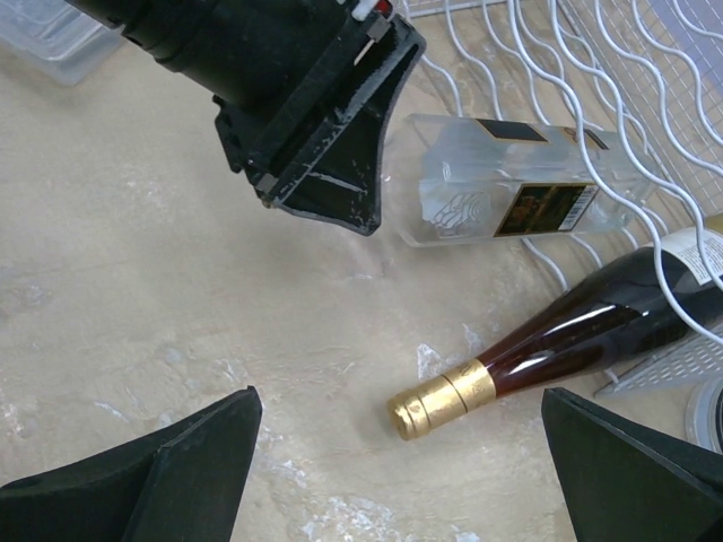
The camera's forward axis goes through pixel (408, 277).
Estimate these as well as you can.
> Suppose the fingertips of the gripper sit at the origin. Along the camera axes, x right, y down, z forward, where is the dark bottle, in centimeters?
(13.8, -0.7, 17.6)
